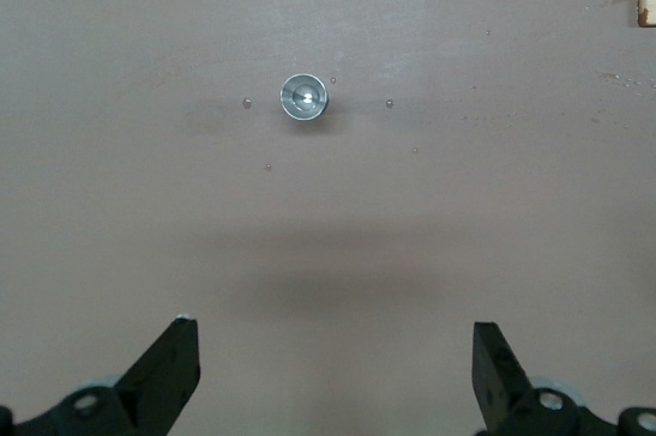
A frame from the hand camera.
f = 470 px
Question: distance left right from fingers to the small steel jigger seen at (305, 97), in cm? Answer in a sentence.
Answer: The side-to-side move that centers the gripper on the small steel jigger seen at (305, 97) is 5.9 cm to the left.

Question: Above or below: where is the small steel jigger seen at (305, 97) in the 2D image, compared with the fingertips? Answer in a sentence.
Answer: In the 2D image, the small steel jigger seen at (305, 97) is above the fingertips.

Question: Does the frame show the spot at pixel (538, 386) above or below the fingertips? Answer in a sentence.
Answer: The spot at pixel (538, 386) appears below the fingertips in the frame.

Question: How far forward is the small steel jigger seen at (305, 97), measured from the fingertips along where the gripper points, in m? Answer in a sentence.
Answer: Measured along the approach axis, the fingertips are short of the small steel jigger seen at (305, 97) by 0.359 m.

